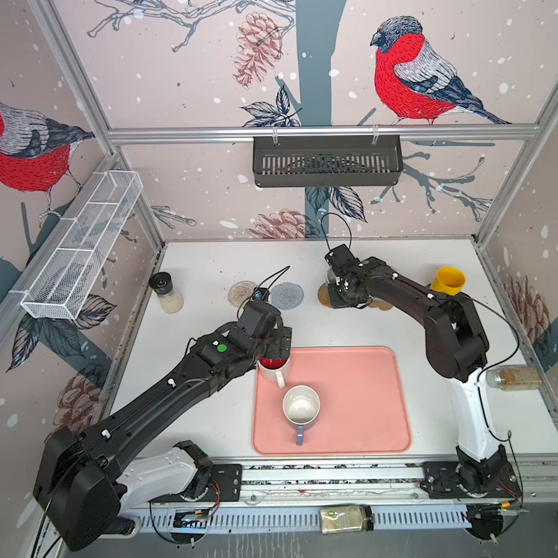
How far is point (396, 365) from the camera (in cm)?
92.5
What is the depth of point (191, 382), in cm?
49.9
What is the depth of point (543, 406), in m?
0.86
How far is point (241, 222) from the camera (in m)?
1.22
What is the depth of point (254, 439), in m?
0.80
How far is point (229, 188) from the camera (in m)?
1.12
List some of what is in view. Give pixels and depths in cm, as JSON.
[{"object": "white mug purple handle", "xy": [301, 405], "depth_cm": 84.6}, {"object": "clear jar with grains", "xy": [518, 377], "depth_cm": 85.0}, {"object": "black hanging basket", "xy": [325, 162], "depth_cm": 107.3}, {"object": "white wire mesh basket", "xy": [117, 191], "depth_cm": 93.8}, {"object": "black-lid spice jar", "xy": [161, 283], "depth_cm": 97.4}]
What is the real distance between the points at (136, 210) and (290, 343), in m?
0.76
